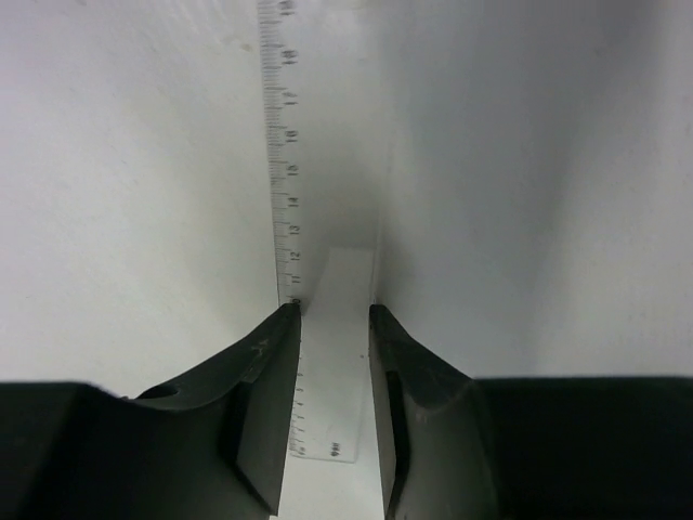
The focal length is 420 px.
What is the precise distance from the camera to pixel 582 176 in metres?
0.102

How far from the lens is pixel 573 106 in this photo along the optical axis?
0.306 ft

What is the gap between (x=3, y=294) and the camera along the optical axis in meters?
0.140

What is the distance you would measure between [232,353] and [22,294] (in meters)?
0.093

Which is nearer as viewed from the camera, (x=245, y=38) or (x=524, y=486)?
(x=524, y=486)

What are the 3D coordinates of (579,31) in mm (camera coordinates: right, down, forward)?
(47, -47, 85)

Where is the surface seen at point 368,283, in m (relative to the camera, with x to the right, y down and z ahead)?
(0.006, 0.005, 0.124)

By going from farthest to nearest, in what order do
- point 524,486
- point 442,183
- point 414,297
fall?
1. point 414,297
2. point 442,183
3. point 524,486

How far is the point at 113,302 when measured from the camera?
139 millimetres

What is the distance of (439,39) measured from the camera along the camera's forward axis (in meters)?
0.087

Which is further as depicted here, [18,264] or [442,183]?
[18,264]

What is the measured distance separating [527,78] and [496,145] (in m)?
0.015

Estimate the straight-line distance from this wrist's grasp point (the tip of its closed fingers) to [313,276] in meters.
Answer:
0.029

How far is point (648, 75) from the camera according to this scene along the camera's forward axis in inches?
3.49

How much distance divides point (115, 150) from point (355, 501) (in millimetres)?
189

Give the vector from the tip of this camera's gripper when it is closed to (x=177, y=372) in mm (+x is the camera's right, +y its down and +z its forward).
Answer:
(-59, 24, 9)

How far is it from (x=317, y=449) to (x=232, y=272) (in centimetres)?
9.7

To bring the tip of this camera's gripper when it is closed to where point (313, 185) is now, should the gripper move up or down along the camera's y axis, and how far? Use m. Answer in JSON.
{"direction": "up", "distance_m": 0.037}

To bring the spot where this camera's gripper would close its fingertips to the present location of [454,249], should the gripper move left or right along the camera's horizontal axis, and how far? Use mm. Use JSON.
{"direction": "right", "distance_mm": 34}

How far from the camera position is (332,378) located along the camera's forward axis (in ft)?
0.503

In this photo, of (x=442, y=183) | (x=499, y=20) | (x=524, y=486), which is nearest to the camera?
(x=524, y=486)

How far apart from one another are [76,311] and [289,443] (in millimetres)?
98

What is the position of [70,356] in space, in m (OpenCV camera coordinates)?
(-0.105, 0.034, 0.158)

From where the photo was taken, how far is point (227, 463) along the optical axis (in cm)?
6.3

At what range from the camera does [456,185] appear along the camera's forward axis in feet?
0.342

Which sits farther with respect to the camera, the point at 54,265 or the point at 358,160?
the point at 54,265

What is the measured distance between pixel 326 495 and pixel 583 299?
0.511 feet
